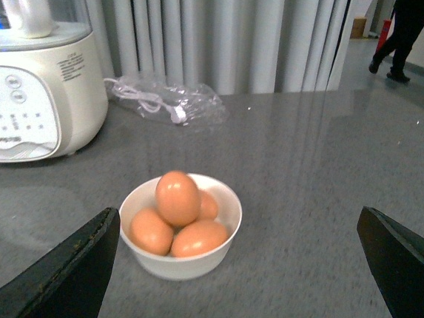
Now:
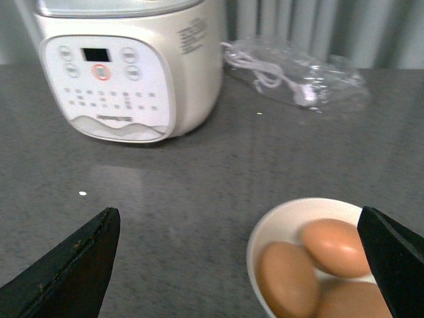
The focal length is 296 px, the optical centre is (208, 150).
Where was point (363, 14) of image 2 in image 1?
[219, 54]
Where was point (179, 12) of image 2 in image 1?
[57, 47]
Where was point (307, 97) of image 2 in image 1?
[179, 116]
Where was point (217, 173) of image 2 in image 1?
[103, 177]
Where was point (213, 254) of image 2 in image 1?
hidden
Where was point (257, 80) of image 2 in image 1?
[141, 107]
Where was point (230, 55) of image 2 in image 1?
[117, 89]
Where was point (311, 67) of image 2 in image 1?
[180, 92]
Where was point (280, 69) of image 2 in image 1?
[158, 97]
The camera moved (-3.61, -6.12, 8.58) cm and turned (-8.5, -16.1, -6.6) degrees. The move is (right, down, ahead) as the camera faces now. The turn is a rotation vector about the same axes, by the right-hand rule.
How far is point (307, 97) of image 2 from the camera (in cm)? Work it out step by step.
Match in image 1: (179, 116)
Lens distortion: small
Without the rotation = (179, 116) rotated by (8.5, 16.1, 6.6) degrees = (270, 71)
Shift in x = 270 - 307 = -37 px
Pixels from centre = 270 - 208 = 62 px
Depth = (focal length * move right - pixels from centre * move ahead) / shift = (296 * (-3.61) - 62 * 8.58) / (-37) = (-1068.56 - 531.96) / (-37) = -1600.52 / (-37) = 43.3 cm
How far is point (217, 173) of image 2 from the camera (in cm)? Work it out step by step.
Match in image 1: (103, 177)
Lens distortion: small
Without the rotation = (103, 177) rotated by (8.5, 16.1, 6.6) degrees = (190, 126)
Shift in y = 126 - 173 = -47 px
Pixels from centre = 126 - 150 = -24 px
Depth = (focal length * move down - pixels from centre * move ahead) / shift = (296 * (-6.12) - (-24) * 8.58) / (-47) = (-1811.52 - (-205.92)) / (-47) = -1605.6 / (-47) = 34.2 cm
